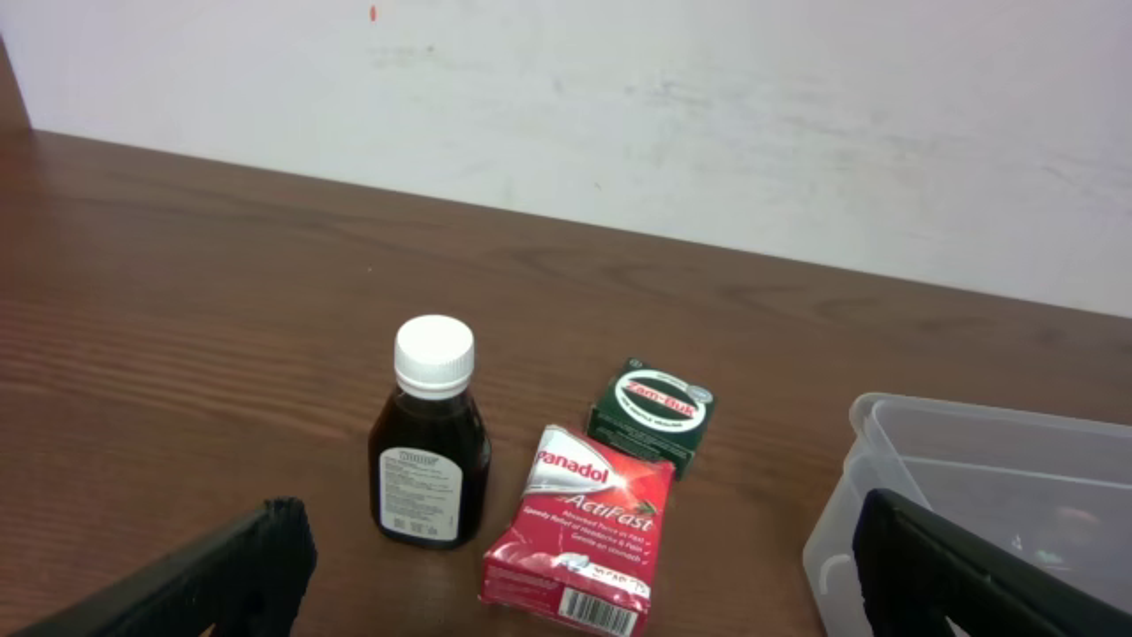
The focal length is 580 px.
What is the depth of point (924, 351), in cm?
50.8
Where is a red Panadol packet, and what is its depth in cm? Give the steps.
Pixel: (572, 558)
Opposite edges: (519, 513), (657, 552)
Apparent span = sqrt((657 - 519)^2 + (552 - 513)^2) = 143 px
True span ≈ 6.1 cm
Distance = focal length * true span / apparent span = 580 * 6.1 / 143 = 24.7 cm
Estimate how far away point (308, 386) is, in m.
0.34
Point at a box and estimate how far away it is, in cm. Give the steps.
Pixel: (650, 414)
Opposite edges: (605, 393), (701, 438)
Apparent span = sqrt((701 - 605)^2 + (438 - 393)^2) = 106 px
True span ≈ 6.0 cm
Distance = focal length * true span / apparent span = 580 * 6.0 / 106 = 32.8 cm
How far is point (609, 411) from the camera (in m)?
0.33
